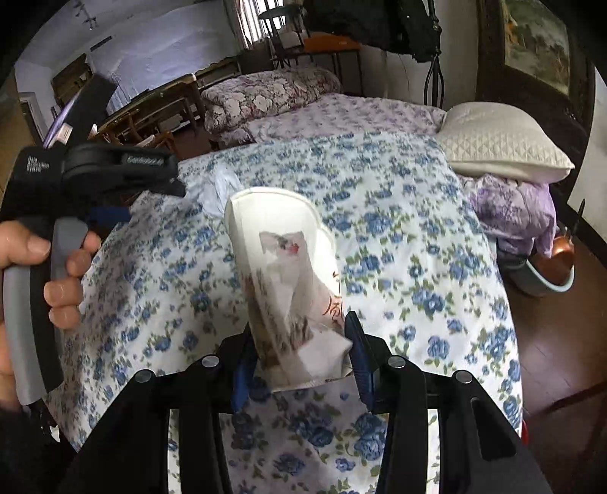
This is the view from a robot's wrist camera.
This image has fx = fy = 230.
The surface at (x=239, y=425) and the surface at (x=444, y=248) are 7.3 in apart.
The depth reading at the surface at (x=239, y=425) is 4.2 in.
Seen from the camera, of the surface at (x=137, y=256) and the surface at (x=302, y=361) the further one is the surface at (x=137, y=256).
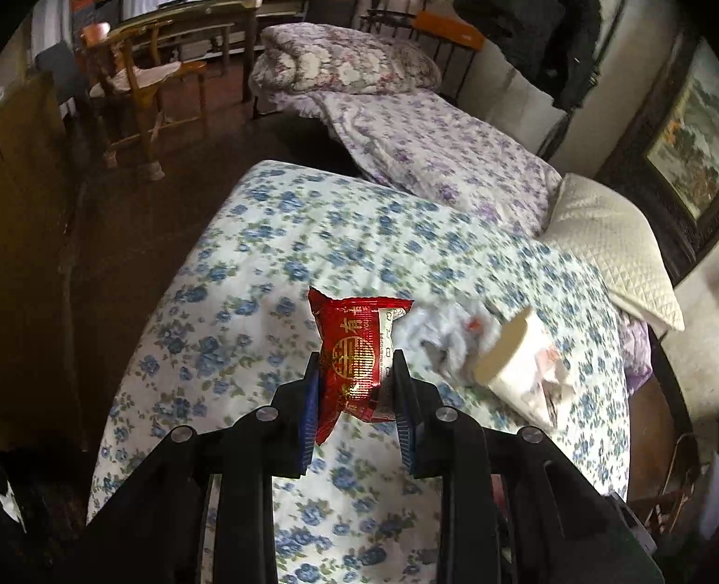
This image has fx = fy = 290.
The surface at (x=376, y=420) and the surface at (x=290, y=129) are 59.3 in apart.
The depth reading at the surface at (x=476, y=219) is 11.8 in.
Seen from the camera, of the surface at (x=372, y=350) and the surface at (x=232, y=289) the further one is the surface at (x=232, y=289).
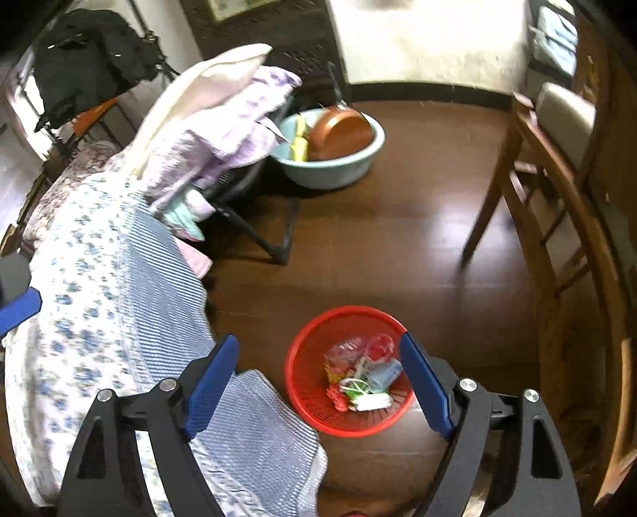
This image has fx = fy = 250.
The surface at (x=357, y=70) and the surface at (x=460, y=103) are 23.1 in apart.
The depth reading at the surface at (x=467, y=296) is 20.6 in.
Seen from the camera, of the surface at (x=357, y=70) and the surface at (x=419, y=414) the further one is the surface at (x=357, y=70).
